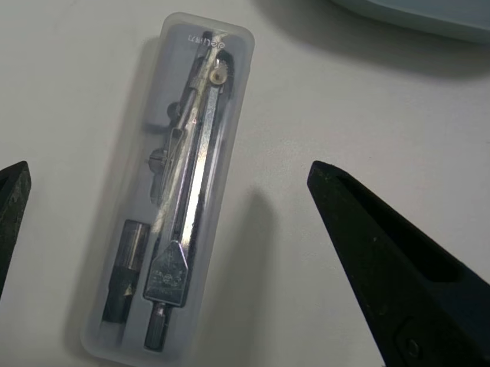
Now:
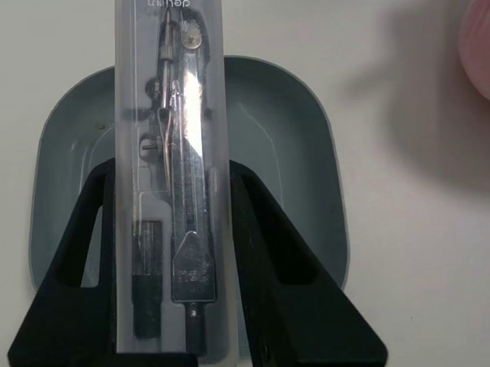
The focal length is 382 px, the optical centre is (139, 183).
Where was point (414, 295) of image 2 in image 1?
out of view
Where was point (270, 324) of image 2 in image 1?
on the gripper
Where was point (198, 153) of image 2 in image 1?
moved
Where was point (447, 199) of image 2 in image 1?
out of view
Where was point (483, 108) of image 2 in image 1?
out of view
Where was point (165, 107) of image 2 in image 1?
moved
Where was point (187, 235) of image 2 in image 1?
moved
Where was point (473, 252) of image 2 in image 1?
out of view
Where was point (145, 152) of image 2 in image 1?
moved
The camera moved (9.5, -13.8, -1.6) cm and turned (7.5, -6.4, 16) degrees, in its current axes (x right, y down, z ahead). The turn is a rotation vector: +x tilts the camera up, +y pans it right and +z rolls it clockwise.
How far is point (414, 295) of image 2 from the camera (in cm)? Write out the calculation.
Match in image 1: out of view, so can't triangulate
Estimated depth ≈ 16.6 cm
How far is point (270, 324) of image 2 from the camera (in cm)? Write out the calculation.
Match in image 1: it moves with the camera, so can't triangulate
Estimated depth ≈ 7.8 cm
